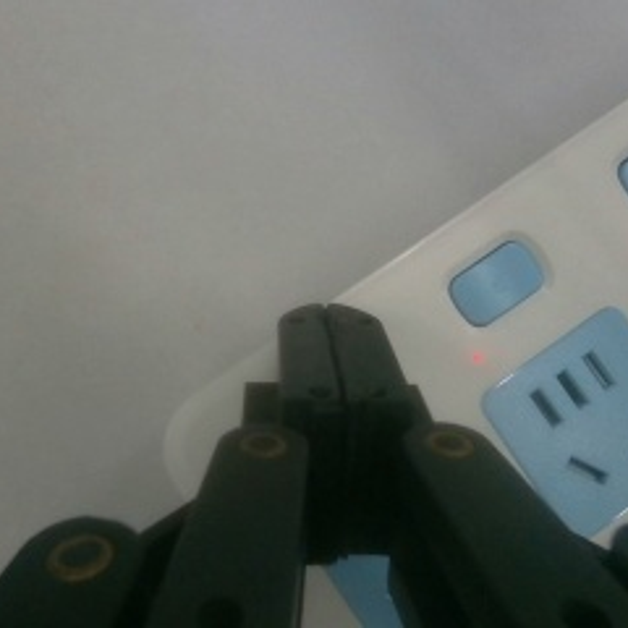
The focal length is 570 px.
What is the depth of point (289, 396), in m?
0.078
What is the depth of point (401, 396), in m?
0.076
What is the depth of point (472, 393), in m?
0.110
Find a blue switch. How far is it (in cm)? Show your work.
Pixel: (498, 278)
Endpoints: (459, 308), (535, 256)
Size in pixels = √((535 − 459)² + (308 − 256)²) = 92 px
True size ≈ 1.8 cm
Depth = focal length × true size / size in pixels = 570 × 1.8 / 92 = 11.2 cm
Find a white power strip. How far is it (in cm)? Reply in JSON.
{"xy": [621, 315], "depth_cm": 11.1}
